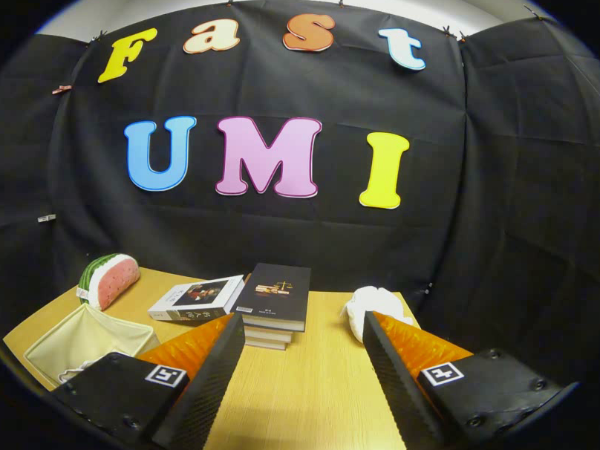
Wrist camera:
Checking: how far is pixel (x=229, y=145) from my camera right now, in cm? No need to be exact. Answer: 76 cm
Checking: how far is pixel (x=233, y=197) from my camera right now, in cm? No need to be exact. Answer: 82 cm
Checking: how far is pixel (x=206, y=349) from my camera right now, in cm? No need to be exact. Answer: 10 cm
